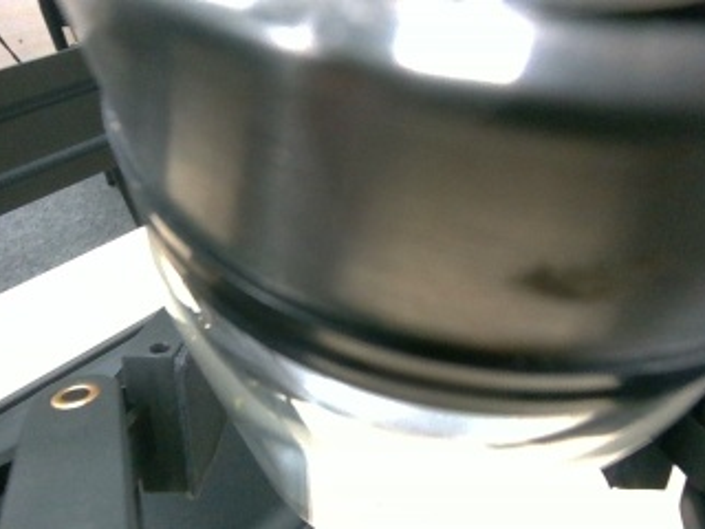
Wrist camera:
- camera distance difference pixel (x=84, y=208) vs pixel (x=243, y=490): 0.994 m
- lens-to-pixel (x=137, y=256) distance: 0.401 m
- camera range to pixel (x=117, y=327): 0.358 m
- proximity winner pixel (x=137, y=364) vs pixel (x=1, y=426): Pixel (x=137, y=364)
